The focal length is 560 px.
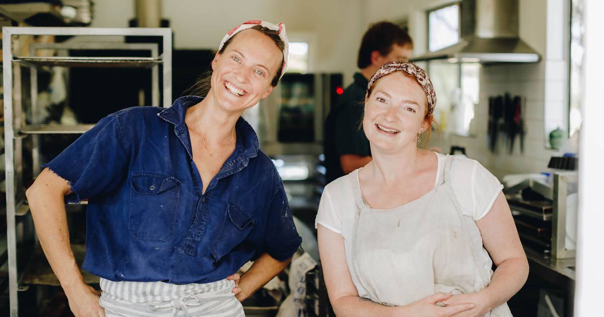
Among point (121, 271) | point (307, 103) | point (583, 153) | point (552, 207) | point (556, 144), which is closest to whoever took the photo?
point (583, 153)

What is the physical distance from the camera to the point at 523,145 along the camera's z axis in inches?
156

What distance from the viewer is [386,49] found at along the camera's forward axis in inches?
122

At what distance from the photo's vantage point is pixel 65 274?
1.66m

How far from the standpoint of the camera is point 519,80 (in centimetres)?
402

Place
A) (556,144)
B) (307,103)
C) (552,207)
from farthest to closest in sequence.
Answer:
1. (307,103)
2. (556,144)
3. (552,207)

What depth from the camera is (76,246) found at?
3.02 meters

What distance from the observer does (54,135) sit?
344cm

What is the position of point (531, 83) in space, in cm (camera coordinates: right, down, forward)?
(160, -52, 388)

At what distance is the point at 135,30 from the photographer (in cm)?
241

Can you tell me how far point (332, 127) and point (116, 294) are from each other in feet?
5.69

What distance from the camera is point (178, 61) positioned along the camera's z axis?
593 centimetres

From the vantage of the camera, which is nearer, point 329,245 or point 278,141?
point 329,245

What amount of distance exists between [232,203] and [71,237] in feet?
7.11

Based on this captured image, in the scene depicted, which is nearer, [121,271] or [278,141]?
[121,271]

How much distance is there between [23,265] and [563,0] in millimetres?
3635

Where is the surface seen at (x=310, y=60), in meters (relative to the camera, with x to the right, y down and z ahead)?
(0.12, -1.29, 7.30)

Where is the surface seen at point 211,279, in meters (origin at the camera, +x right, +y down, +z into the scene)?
(-0.28, 0.38, 1.75)

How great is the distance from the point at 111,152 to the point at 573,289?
198cm

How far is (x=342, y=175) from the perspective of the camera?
321 centimetres

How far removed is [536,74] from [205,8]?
446 cm

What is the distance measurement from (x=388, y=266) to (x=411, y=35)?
456 centimetres
